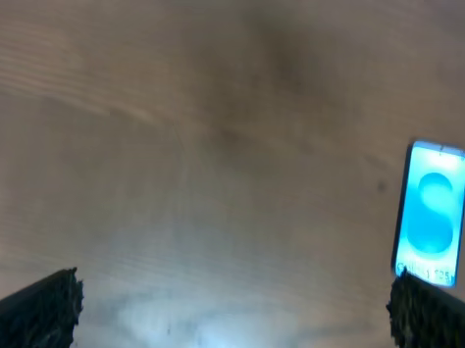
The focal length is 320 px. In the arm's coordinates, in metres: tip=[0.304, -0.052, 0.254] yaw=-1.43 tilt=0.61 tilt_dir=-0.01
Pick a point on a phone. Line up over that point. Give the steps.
Phone: at (430, 217)
Going straight down, the gripper lands at: (212, 241)
Gap right in the picture ≈ 0.253 m
Gap up in the picture ≈ 0.028 m
Picture right, in the arm's axes = (cos(yaw), sin(yaw)) = (cos(-1.43), sin(-1.43)) = (0.140, -0.990)
Picture up, in the arm's axes = (-sin(yaw), cos(yaw)) = (0.990, 0.140)
Move = gap right × picture right + gap up × picture up = 0.253 × (0.140, -0.990) + 0.028 × (0.990, 0.140) = (0.063, -0.247) m
Goal = tip + move = (0.304, -0.052) + (0.063, -0.247) = (0.367, -0.299) m
Length of the move = √(0.063² + (-0.247)²) = 0.255 m
Lined up before the move (within 0.02 m)? 0.255 ≥ 0.02, so no
